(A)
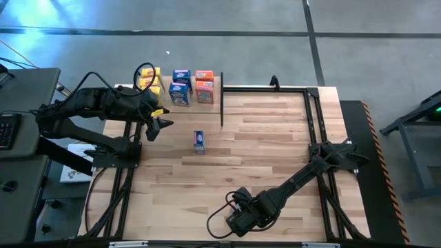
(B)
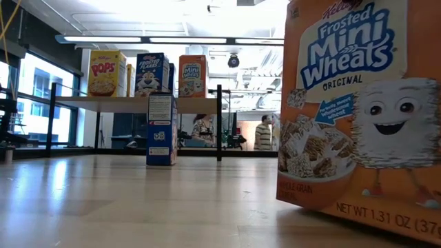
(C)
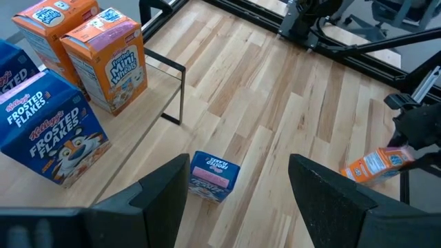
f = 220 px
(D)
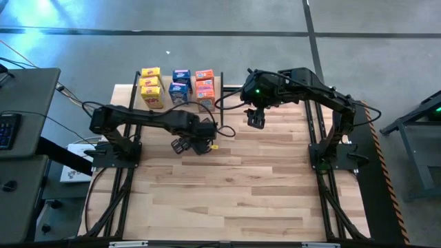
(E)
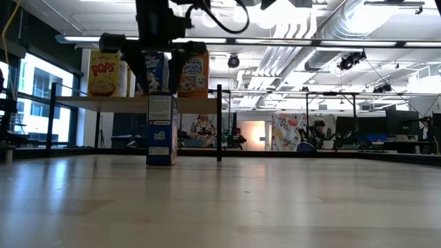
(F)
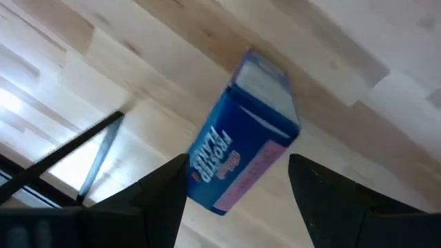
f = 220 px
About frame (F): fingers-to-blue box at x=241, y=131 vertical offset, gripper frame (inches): 0.7 up
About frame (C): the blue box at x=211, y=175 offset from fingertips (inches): 1.0 to the left, 4.9 down and 7.3 forward
